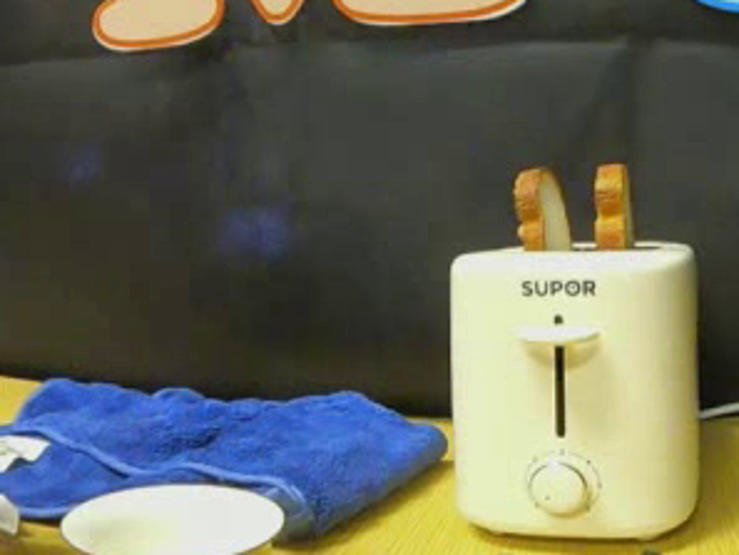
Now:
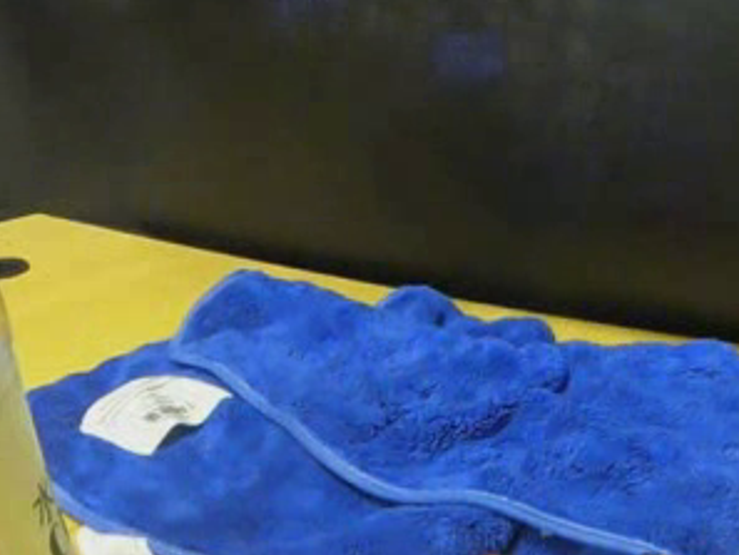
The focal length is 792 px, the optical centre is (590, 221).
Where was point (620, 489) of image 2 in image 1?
[265, 457]
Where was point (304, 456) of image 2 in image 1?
[96, 463]
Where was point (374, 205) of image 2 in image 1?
[145, 331]
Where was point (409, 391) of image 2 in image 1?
[159, 428]
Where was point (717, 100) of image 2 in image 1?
[357, 240]
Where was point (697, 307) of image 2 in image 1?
[370, 387]
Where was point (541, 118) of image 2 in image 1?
[247, 261]
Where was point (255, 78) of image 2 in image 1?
[58, 241]
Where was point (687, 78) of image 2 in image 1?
[336, 226]
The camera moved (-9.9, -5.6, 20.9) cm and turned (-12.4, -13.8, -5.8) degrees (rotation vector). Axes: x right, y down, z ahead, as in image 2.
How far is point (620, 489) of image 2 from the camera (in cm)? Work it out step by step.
In image 1: (265, 457)
Lens distortion: too large to triangulate
Estimated depth ≈ 25.1 cm
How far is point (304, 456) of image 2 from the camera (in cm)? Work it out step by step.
In image 1: (96, 463)
Lens distortion: too large to triangulate
Estimated depth ≈ 29.1 cm
